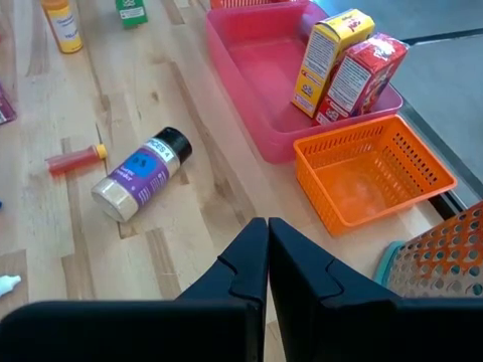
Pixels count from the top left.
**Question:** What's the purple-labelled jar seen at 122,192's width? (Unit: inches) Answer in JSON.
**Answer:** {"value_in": 1.8}

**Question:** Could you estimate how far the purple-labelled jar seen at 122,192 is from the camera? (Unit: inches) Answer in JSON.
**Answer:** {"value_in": 12.5}

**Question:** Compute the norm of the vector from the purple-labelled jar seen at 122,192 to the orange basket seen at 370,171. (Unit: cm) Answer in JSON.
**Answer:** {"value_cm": 30.3}

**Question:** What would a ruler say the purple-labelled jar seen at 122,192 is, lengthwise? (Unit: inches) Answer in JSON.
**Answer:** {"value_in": 4.6}

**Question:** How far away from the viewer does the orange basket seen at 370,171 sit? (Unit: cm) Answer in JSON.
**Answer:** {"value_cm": 42.2}

